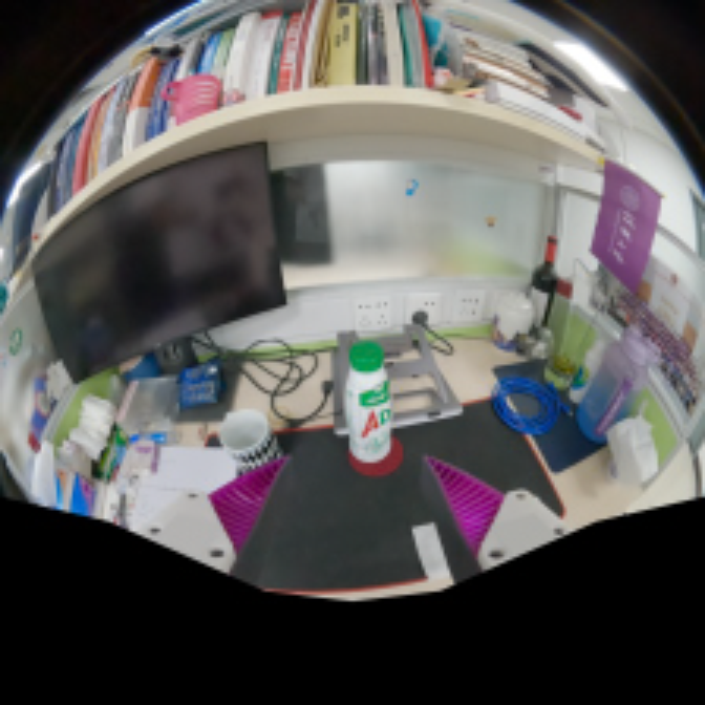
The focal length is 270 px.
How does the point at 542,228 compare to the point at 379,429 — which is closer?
the point at 379,429

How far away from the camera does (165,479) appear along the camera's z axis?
354mm

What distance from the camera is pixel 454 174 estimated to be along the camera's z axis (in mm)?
447

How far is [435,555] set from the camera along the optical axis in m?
0.265

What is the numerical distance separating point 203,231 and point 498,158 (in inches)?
23.27

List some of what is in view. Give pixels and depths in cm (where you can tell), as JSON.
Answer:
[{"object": "black monitor", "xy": [158, 253], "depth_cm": 34.7}, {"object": "white cup", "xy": [247, 445]}, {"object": "blue container", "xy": [527, 404], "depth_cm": 45.7}, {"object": "dark grey mat", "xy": [328, 530], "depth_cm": 31.1}, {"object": "white bottle", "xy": [372, 417], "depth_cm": 33.7}]

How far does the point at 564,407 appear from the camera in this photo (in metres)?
0.424

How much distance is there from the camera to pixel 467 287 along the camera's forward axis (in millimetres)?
577

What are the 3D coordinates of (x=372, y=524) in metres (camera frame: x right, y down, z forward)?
(0.025, 0.233, 0.316)

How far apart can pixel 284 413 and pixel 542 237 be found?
0.734m

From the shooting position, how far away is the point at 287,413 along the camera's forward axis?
495 mm

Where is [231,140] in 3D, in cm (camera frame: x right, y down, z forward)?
(-17.0, -29.2, 26.3)

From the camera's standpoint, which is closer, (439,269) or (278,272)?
(278,272)

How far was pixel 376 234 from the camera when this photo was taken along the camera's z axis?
514mm

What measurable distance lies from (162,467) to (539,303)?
86.9cm

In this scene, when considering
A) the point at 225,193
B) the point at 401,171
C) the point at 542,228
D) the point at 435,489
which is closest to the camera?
the point at 435,489

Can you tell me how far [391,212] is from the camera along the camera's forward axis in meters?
0.490

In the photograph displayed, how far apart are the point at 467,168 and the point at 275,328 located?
1.792 ft
